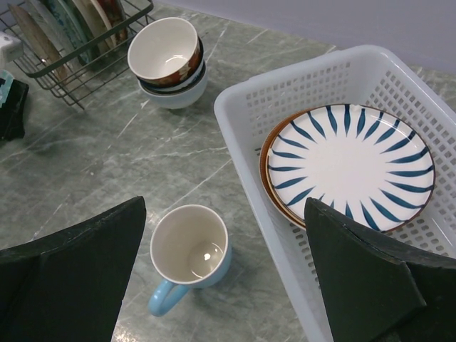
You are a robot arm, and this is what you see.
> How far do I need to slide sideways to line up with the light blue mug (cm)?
left by 5.1 centimetres
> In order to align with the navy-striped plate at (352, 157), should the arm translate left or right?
right
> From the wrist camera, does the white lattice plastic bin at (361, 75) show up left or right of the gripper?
right
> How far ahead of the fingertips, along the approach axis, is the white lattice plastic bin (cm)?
29.4 centimetres
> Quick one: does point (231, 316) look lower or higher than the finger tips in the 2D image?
lower
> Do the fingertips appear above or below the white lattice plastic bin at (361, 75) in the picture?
below
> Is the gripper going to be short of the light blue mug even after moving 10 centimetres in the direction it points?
no
